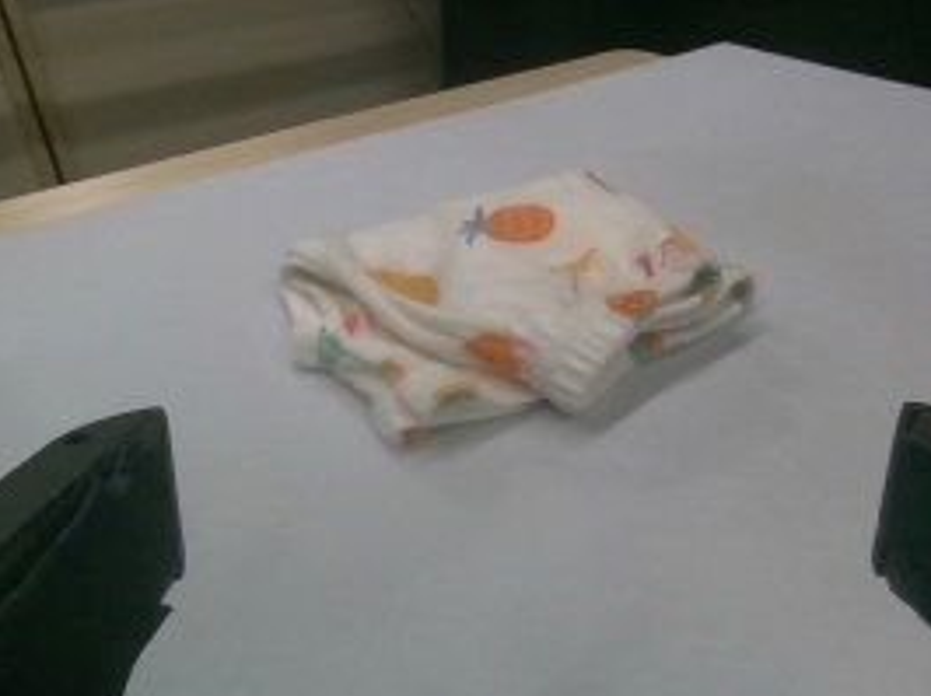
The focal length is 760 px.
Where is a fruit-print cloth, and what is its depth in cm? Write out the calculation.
Pixel: (491, 306)
Edges: (300, 363), (713, 256)
Size in the image = sqrt((713 - 300)^2 + (363 - 256)^2) = 427 px
Actual size ≈ 15.2 cm
Distance = focal length * actual size / size in the image = 760 * 15.2 / 427 = 27.1 cm
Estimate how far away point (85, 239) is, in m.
0.357
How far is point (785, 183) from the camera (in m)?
0.396
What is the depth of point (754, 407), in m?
0.251
